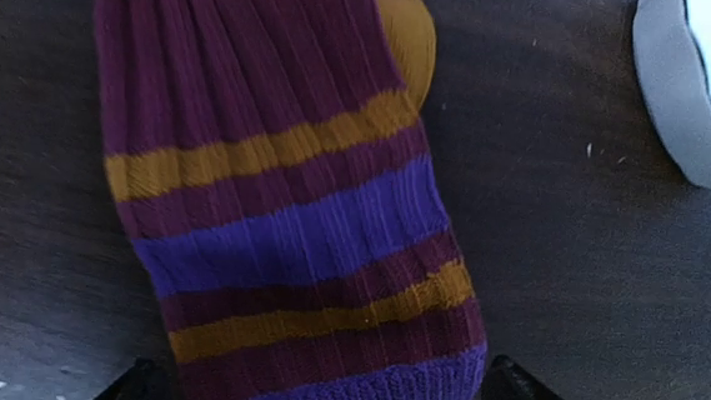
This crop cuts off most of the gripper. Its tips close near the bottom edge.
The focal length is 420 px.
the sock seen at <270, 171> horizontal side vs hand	Left.
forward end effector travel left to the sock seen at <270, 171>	3.4 centimeters.
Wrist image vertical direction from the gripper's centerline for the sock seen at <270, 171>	Up.
